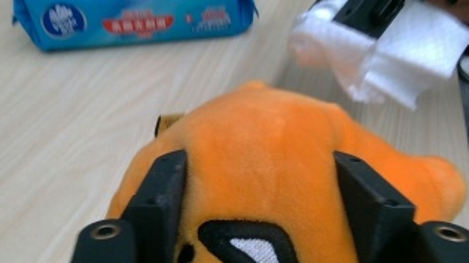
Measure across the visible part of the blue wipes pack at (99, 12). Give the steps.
Physical size: about 20.6 cm
Edges: (14, 12), (253, 12)
Apparent size = 253 - 14 = 239 px
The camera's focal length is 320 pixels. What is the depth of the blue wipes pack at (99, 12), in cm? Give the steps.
Distance from the camera = focal length * physical size / apparent size = 320 * 20.6 / 239 = 27.6 cm
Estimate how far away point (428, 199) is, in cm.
11.5
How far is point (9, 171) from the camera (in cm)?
20.6
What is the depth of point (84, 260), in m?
0.057
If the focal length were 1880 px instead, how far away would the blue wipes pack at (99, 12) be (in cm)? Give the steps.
Distance from the camera = focal length * physical size / apparent size = 1880 * 20.6 / 239 = 162.0 cm
